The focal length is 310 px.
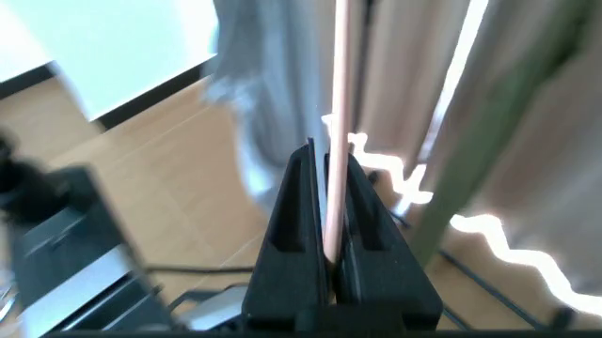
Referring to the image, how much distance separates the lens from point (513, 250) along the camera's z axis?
3.436 feet

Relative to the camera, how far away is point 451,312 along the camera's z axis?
97.0 centimetres

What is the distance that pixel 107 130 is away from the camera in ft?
5.592

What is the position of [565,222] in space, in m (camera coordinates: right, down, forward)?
(0.788, 0.156, 0.896)

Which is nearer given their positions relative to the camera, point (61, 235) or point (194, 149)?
point (61, 235)

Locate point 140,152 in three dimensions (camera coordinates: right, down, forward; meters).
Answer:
(-0.813, -0.091, 1.580)

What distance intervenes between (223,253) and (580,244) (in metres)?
1.175

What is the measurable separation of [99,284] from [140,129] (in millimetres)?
1462

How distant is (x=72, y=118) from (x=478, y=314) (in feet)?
7.229

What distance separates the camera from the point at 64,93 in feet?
6.414

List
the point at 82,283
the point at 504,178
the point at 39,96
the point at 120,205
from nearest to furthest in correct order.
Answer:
1. the point at 82,283
2. the point at 504,178
3. the point at 120,205
4. the point at 39,96

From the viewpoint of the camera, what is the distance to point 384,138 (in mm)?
1230

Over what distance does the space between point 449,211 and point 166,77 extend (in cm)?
182.5

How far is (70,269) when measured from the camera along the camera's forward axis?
1.387ft

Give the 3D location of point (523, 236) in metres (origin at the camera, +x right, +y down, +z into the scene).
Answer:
(0.770, 0.226, 1.042)

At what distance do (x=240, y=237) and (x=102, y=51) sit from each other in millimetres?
1202

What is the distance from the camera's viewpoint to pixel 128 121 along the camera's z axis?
5.683 ft

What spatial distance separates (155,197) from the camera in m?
1.406

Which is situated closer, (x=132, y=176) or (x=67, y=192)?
(x=67, y=192)

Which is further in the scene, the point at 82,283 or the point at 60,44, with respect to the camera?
the point at 60,44

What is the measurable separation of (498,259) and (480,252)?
5.8cm

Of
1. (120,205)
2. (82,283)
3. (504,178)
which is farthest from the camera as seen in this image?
(120,205)

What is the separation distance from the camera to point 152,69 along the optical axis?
1.771 meters
